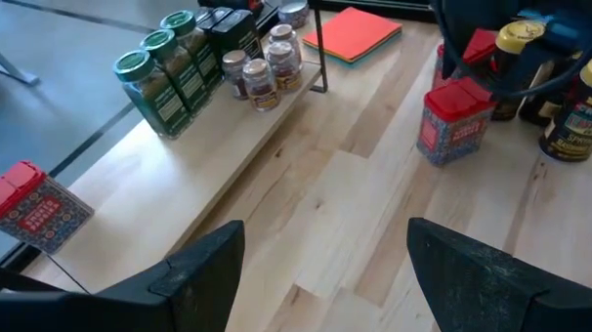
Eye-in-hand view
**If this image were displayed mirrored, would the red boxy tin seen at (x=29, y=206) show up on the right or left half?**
Right.

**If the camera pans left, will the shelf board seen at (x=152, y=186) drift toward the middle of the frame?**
Yes.

